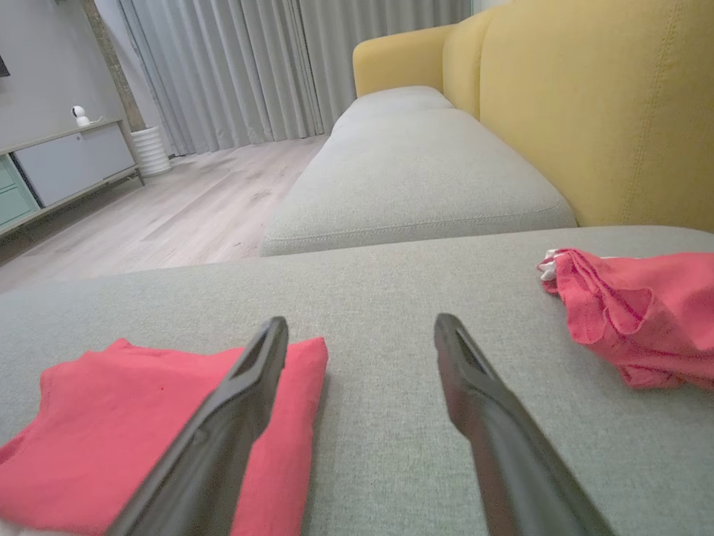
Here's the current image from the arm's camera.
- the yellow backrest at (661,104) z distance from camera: 0.46 metres
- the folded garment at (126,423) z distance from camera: 0.21 metres
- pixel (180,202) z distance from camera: 2.26 metres
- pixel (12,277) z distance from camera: 1.65 metres
